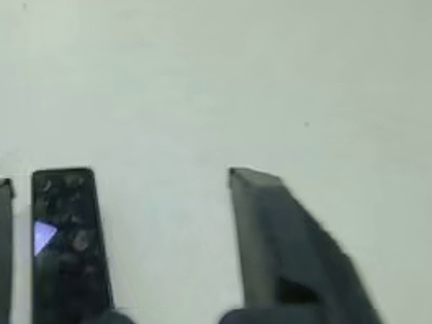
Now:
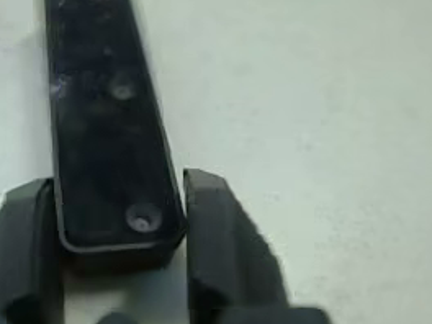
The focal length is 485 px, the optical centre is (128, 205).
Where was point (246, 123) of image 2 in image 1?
[189, 257]
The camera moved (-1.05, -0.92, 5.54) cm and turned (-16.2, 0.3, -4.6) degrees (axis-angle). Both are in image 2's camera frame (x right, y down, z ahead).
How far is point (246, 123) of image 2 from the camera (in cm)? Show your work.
Match in image 1: (189, 257)
Lens distortion: small
Corrected for the turn = (189, 257) rotated by (16.2, -0.3, 4.6) degrees = (188, 124)
Shift in x = 188 - 246 = -58 px
Pixels from centre = 188 - 128 = 60 px
Depth = (focal length × move right - pixels from centre × move ahead) / shift = (485 × (-1.05) - 60 × 5.54) / (-58) = (-509.25 - 332.4) / (-58) = -841.65 / (-58) = 14.5 cm
